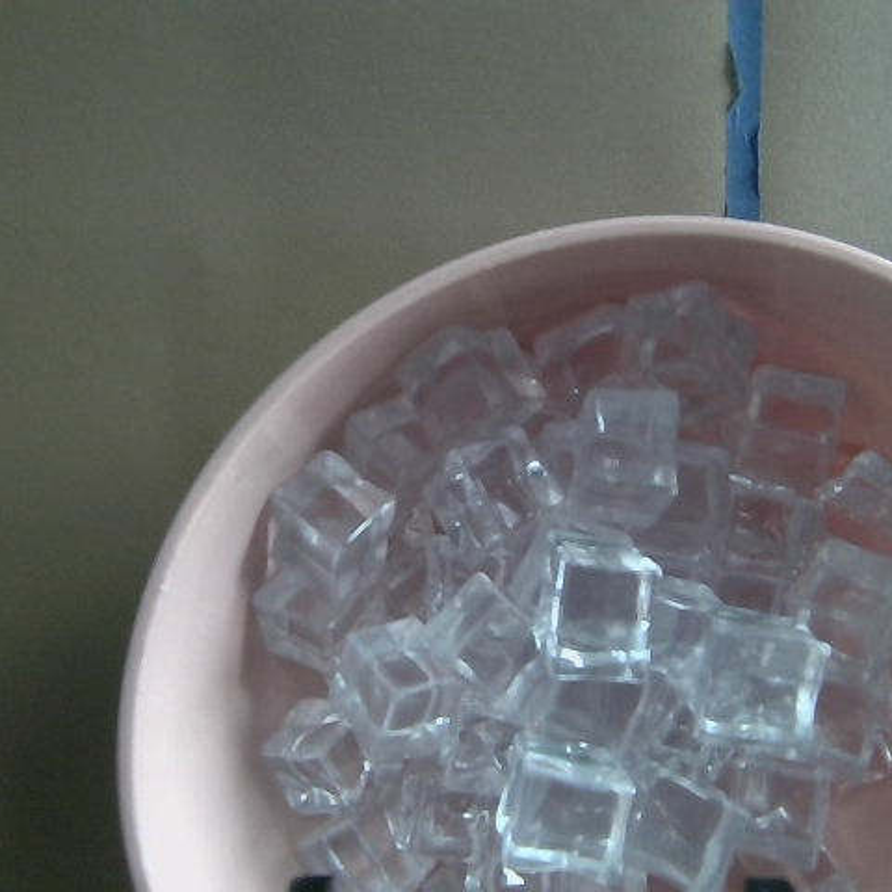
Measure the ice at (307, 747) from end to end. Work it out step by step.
Actual size: about 2.6 cm
Edge pixels: (288, 714), (344, 809)
Size in pixels = sqrt((344 - 288)^2 + (809 - 714)^2) = 110 px
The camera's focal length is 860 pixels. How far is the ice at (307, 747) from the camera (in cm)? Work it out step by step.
Distance from the camera = focal length * actual size / size in pixels = 860 * 2.6 / 110 = 20.3 cm
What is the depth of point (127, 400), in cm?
24.9
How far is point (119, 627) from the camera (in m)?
0.253
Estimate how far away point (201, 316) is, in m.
0.248
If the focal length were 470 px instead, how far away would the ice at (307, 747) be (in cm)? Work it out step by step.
Distance from the camera = focal length * actual size / size in pixels = 470 * 2.6 / 110 = 11.1 cm
